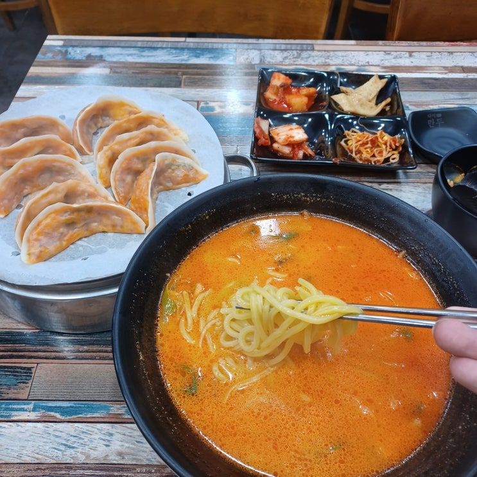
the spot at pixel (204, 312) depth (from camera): 0.43 m
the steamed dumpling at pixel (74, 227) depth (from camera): 0.51 m
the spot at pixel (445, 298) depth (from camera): 0.43 m
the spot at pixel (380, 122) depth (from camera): 0.63 m
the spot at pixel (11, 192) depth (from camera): 0.54 m
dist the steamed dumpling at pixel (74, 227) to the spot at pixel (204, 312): 0.15 m
